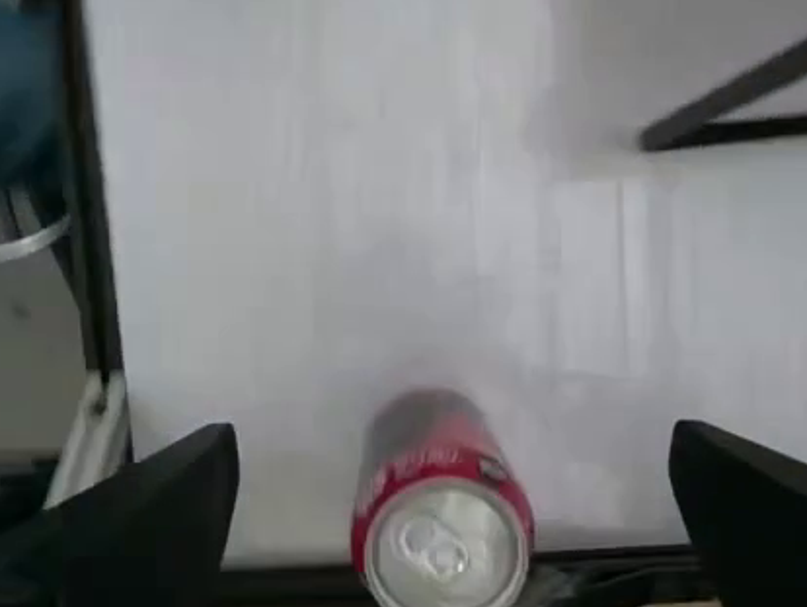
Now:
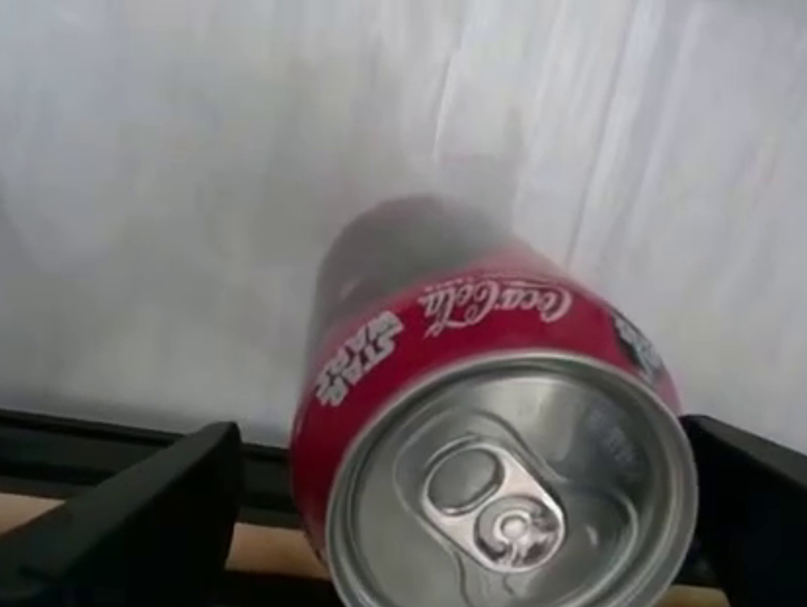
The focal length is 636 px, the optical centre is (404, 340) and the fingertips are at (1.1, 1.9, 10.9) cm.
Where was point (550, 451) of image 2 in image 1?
[453, 520]
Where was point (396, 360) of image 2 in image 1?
[384, 496]
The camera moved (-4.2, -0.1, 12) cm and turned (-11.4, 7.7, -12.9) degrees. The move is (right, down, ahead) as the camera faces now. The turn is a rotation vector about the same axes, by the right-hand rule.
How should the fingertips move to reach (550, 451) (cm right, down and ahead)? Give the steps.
Same point in image 1: (453, 520)
Lens distortion: small
Without the rotation = (453, 520) rotated by (11.4, -7.7, 12.9) degrees = (341, 387)
Parallax in x = 341 - 550 = -209 px
Pixels from centre = 341 - 404 = -63 px
Depth = (focal length · move right - pixels from centre · move ahead) / parallax = (636 · (-4.2) - (-63) · 12) / (-209) = (-2671.2 - (-756)) / (-209) = -1915.2 / (-209) = 9.2 cm
Right of the camera = (x - centre x) · depth / focal length = (550 - 404) · 9.2 / 636 = 2.1 cm
Down from the camera = (y - centre y) · depth / focal length = (451 - 340) · 9.2 / 636 = 1.6 cm
From the fingertips = (right, down, depth) - fingertips = (2.1, 1.6, 9.2) - (1.1, 1.9, 10.9) = (1.0, -0.3, -1.7) cm
Is that point where the fingertips would close? yes
